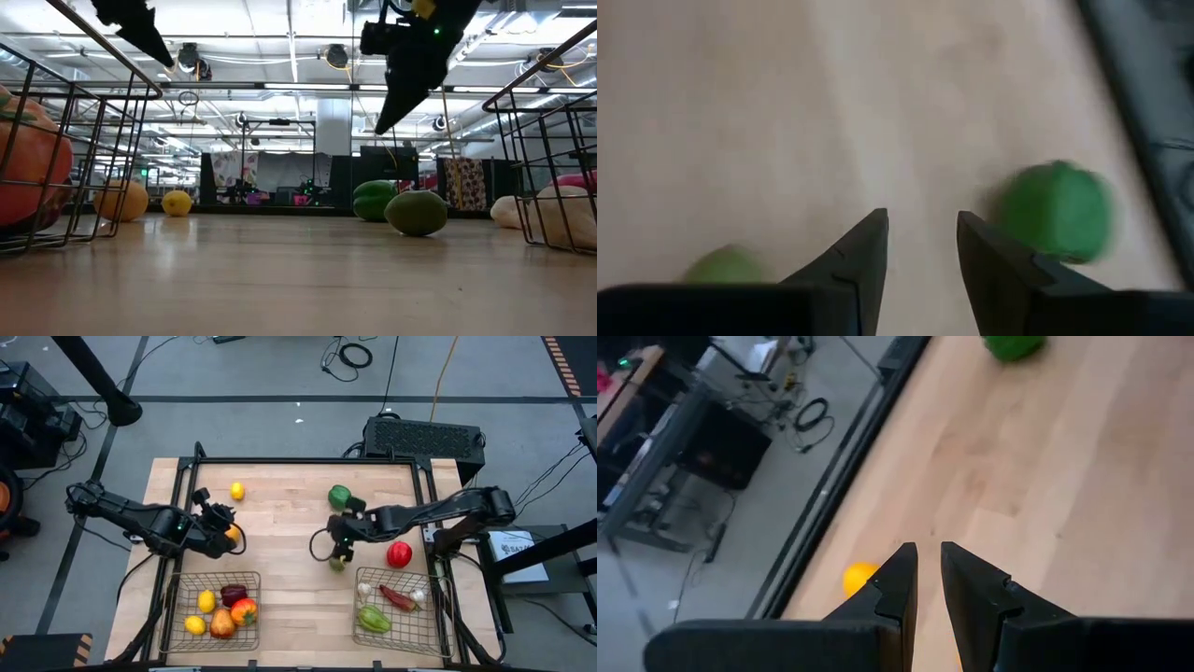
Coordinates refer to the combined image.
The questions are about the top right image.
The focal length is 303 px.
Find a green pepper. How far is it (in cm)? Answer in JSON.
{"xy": [1060, 210], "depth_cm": 20.7}
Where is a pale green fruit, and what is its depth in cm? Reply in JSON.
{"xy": [732, 264], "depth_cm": 17.5}
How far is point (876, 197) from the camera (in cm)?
24.0
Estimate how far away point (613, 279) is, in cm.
18.3
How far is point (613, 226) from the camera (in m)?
0.189
